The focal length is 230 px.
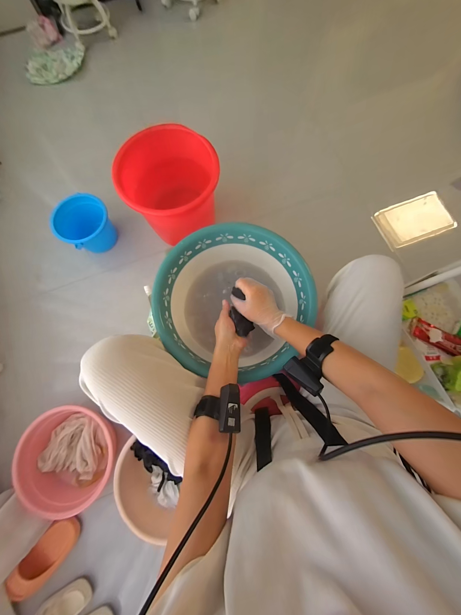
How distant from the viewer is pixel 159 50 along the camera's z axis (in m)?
1.460

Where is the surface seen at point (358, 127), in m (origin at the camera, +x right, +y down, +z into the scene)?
(0.836, -1.178, 1.476)

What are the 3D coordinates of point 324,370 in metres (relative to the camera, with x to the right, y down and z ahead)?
(0.159, 0.106, 0.381)

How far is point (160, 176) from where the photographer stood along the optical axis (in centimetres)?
83.6

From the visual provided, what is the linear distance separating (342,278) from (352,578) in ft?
1.606

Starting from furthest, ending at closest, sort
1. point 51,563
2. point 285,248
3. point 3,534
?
1. point 51,563
2. point 3,534
3. point 285,248

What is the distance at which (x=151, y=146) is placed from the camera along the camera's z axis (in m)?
0.764

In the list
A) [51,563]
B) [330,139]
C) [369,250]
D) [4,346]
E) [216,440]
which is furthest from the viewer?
[330,139]

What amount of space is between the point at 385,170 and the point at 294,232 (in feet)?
2.158

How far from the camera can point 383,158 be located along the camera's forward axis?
1.192 m

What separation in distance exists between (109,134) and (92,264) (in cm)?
115.9

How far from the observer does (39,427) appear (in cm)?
74.4

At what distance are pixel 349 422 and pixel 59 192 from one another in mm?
1989

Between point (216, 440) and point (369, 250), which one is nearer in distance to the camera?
point (216, 440)

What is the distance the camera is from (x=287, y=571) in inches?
7.45

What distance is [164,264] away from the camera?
534 mm

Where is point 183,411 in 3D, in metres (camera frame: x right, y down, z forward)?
(-0.083, 0.183, 0.396)

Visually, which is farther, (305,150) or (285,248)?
(305,150)

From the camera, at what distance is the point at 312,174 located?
1.514 meters

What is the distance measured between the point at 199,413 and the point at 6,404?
92.4 cm

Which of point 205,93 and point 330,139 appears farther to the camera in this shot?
point 205,93

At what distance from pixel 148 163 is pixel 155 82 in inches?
50.08

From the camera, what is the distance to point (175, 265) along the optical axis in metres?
0.560
